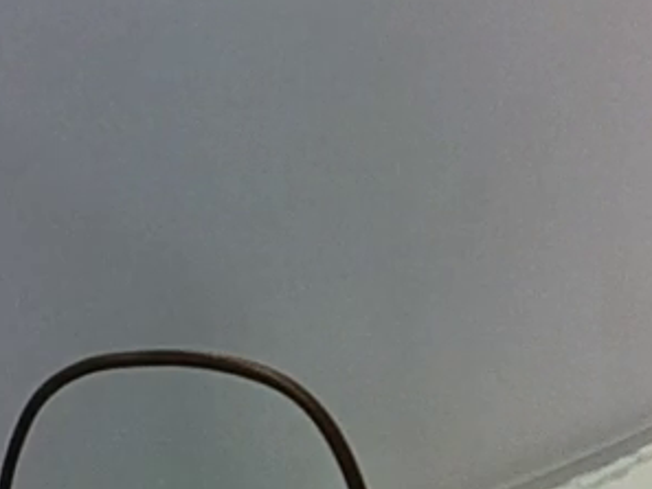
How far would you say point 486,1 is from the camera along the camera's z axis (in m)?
0.574

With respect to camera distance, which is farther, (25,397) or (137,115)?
(25,397)

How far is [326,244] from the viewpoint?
2.045 feet

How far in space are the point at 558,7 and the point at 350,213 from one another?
0.829 feet

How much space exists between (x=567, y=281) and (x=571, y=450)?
225 millimetres

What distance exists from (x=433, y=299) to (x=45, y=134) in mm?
364

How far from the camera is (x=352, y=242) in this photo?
62.8 cm

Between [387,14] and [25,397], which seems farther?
[25,397]

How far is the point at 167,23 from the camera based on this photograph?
524 mm

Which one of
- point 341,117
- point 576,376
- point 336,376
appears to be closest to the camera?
point 341,117

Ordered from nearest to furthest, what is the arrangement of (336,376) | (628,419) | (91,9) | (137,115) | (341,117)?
(91,9)
(137,115)
(341,117)
(336,376)
(628,419)

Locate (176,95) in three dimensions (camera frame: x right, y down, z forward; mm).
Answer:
(-114, -112, 547)

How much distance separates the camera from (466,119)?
24.00 inches

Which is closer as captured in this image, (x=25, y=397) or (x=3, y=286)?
(x=3, y=286)

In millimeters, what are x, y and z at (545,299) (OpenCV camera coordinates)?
(214, 55, 701)

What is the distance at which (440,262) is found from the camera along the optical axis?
0.655 metres

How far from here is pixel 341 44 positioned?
56.1 centimetres

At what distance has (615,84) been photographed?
0.631 metres

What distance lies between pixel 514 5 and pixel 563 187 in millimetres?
178

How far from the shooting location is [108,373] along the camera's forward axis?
0.621 metres

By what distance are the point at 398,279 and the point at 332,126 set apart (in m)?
0.154

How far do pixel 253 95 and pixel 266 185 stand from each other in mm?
74

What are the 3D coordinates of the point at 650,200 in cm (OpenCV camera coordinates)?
(32.4, -4.1, 69.0)
